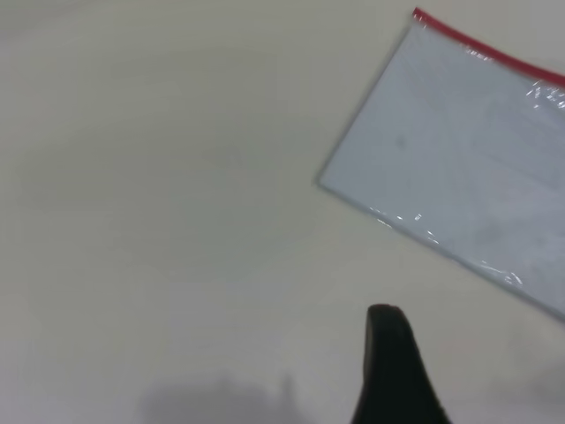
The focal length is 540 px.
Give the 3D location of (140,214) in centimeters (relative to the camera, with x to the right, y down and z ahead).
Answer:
(-13.5, -0.4, 49.7)

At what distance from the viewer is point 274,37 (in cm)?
57.0

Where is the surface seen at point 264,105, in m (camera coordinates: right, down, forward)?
(-0.024, -0.114, 0.543)

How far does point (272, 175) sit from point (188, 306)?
0.480ft

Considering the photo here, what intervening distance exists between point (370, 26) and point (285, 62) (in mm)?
102

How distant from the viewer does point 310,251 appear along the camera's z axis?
0.497m

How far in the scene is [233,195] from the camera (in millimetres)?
509

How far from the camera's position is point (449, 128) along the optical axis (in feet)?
1.784

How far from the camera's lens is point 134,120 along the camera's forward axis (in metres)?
0.527

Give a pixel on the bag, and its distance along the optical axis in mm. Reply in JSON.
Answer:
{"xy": [467, 151], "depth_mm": 536}

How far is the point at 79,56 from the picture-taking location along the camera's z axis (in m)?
0.547

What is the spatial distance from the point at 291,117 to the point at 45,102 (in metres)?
0.238

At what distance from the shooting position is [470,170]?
20.87 inches

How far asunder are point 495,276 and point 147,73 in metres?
0.388

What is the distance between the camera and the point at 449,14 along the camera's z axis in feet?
1.934
